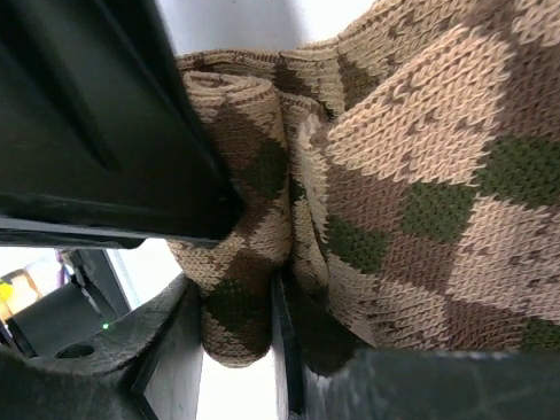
> the socks at (430, 146) or the spot at (269, 371) nearer to camera
Return JSON.
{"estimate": "socks at (430, 146)"}
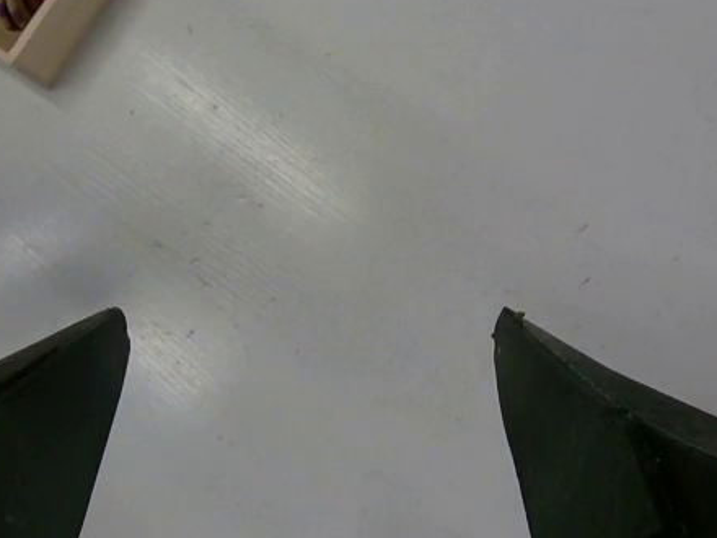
> the spot at (716, 499) or the spot at (157, 421) nearer to camera
Return JSON.
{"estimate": "spot at (716, 499)"}
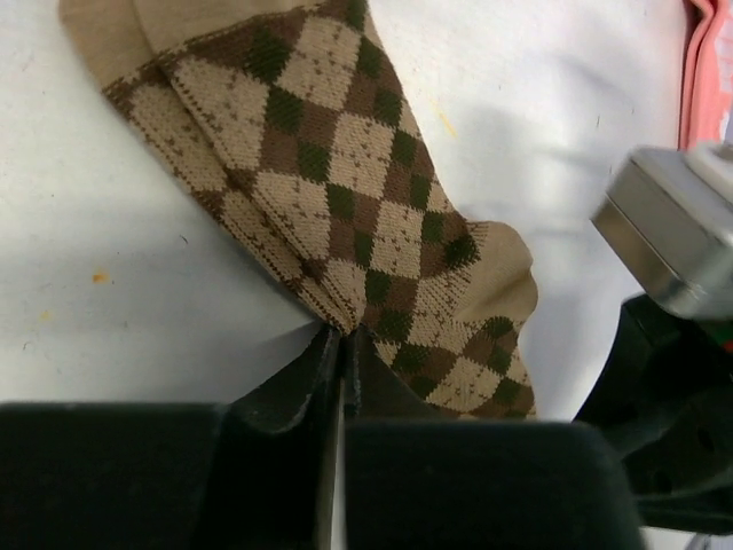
> the spot at (255, 415) or the socks at (345, 195) nearer to camera
Return JSON.
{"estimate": "spot at (255, 415)"}
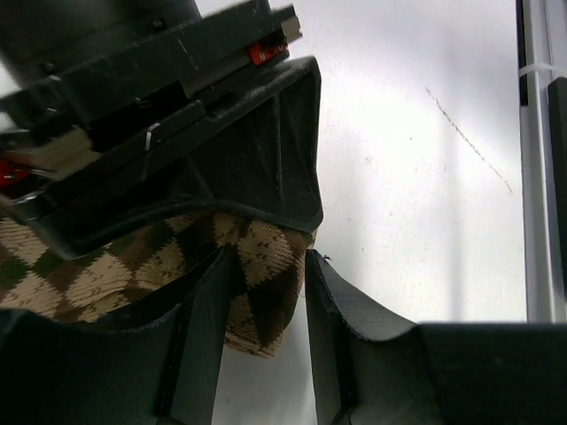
> the socks at (106, 274) or the spot at (71, 203) nearer to camera
Return JSON.
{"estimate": "spot at (71, 203)"}
